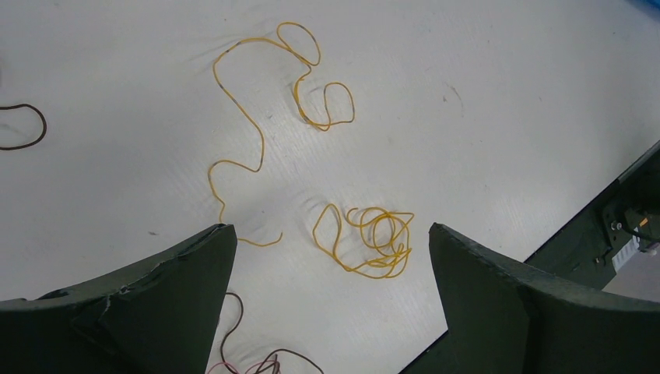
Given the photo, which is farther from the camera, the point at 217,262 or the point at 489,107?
the point at 489,107

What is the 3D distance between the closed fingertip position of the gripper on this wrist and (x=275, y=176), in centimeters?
16.5

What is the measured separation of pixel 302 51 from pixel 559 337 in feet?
0.951

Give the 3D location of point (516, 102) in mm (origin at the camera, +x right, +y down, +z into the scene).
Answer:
(219, -99, 392)

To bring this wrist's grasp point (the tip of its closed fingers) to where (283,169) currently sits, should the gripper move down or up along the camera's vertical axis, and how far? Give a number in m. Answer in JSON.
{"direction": "up", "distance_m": 0.035}

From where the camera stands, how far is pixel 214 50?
0.277 meters

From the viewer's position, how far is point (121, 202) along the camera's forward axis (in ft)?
0.872

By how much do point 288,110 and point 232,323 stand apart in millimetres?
199

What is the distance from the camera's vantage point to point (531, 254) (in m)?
0.433

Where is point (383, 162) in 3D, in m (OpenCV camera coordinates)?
(0.053, -0.025, 0.340)

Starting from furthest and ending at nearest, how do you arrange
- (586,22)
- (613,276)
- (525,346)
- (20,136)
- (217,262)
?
1. (613,276)
2. (586,22)
3. (20,136)
4. (217,262)
5. (525,346)

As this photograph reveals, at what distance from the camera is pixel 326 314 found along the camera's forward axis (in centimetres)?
33.7

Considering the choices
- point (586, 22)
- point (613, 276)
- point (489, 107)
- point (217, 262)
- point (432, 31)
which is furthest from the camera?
point (613, 276)

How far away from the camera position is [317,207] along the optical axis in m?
0.322

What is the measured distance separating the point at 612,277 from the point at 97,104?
2.234 ft

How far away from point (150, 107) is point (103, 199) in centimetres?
8.1

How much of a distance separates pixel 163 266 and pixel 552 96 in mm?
470

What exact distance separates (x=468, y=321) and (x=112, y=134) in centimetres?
27.3

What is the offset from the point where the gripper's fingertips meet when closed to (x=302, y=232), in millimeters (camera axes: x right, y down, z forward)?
(-25, 24, 170)

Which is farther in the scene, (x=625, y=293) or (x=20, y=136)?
(x=625, y=293)

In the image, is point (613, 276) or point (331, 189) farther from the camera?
point (613, 276)

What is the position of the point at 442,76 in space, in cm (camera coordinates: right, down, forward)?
(11.8, -11.6, 35.3)

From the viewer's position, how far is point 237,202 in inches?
11.66

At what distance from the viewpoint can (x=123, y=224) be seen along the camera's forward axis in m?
0.268

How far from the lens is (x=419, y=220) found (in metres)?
0.363

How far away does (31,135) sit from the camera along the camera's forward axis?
0.242 meters

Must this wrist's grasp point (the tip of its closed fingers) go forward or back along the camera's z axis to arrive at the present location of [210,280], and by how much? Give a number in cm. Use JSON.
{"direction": "back", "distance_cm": 2.8}
